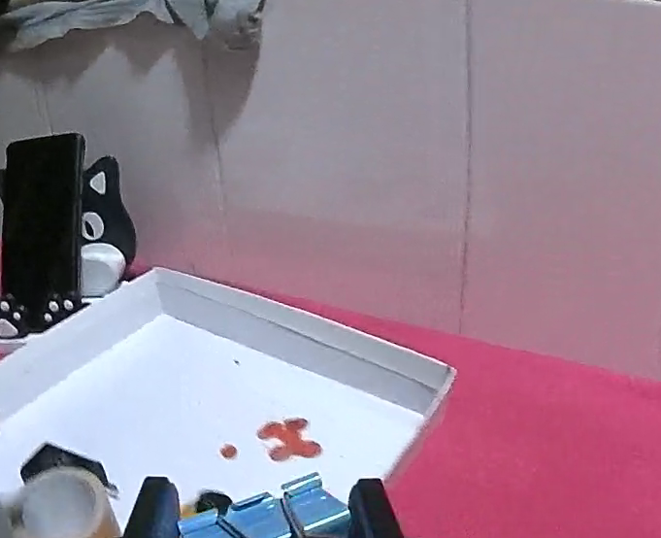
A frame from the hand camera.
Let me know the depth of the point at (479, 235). 0.398 metres.
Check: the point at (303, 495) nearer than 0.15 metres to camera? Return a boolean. True
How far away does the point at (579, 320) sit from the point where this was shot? 0.387 metres.
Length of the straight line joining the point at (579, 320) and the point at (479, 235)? 0.092 metres.
